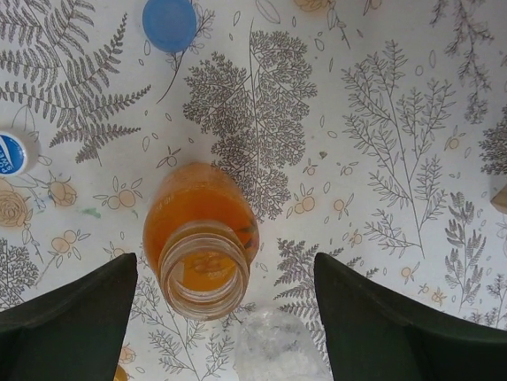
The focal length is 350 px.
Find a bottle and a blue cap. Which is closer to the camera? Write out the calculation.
Bottle: at (201, 234), depth ≈ 14.8 cm
Blue cap: at (169, 19), depth ≈ 21.2 cm
Compare the depths: 14.8 < 21.2
Answer: bottle
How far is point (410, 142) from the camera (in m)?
0.254
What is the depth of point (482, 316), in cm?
31.2
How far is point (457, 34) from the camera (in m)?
0.234
